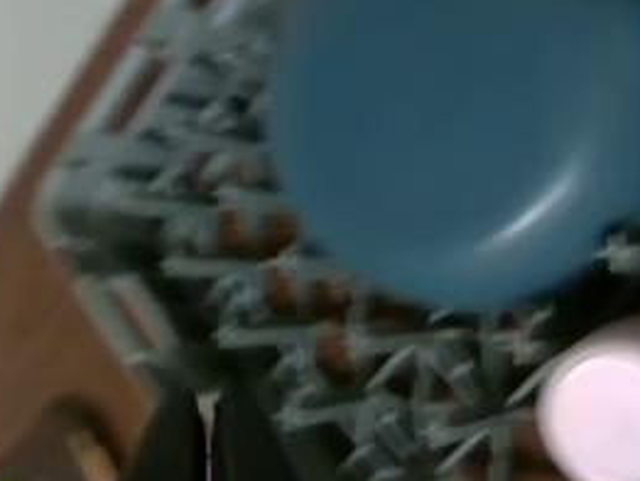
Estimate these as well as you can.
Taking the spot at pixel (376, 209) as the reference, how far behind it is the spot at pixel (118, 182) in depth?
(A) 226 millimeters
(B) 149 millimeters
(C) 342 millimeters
B
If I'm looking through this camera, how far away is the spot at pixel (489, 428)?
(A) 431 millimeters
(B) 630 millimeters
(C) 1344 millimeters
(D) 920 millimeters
A
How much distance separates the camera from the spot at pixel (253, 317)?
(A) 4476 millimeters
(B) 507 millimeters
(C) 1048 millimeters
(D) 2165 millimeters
B
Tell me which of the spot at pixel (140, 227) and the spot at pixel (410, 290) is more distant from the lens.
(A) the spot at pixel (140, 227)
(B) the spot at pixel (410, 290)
A
